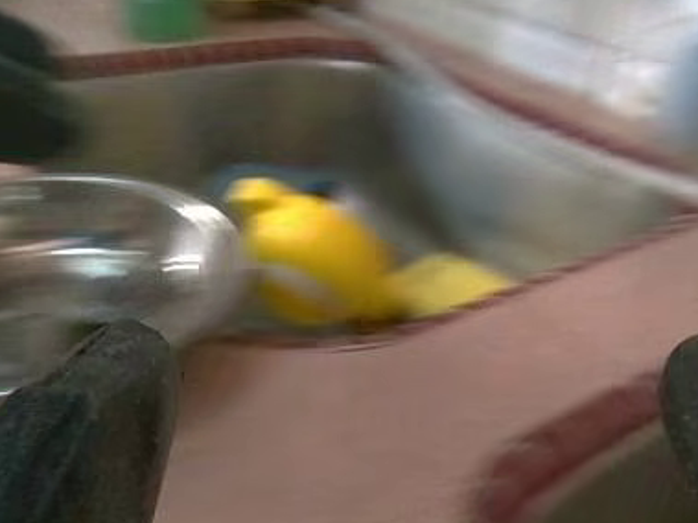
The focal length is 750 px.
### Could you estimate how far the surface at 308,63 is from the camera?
66.3 centimeters.

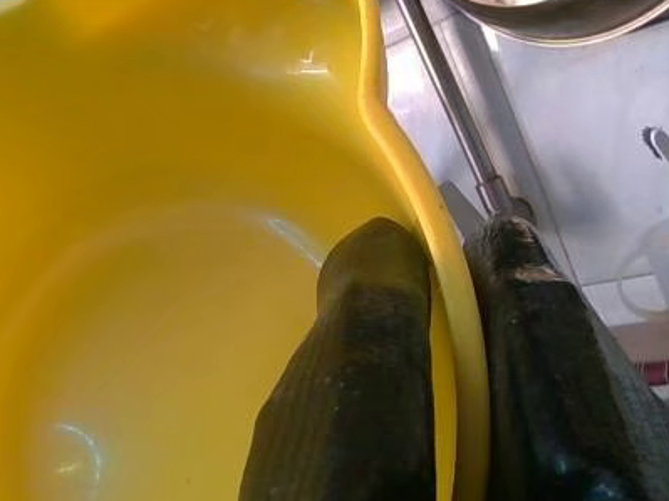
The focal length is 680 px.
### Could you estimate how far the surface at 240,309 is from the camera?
13.6 centimeters.

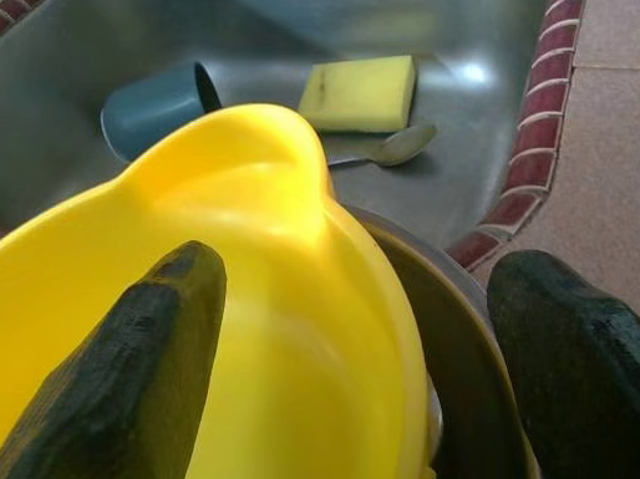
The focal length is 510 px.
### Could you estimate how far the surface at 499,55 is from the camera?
37.6 centimeters.

